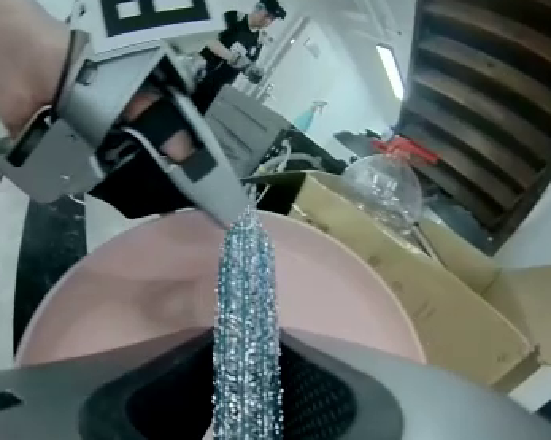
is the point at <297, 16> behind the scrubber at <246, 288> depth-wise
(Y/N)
Y
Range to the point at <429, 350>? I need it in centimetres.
The camera is 34.0cm from the point at <429, 350>.
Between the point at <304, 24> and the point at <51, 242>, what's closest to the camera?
It's the point at <51, 242>.
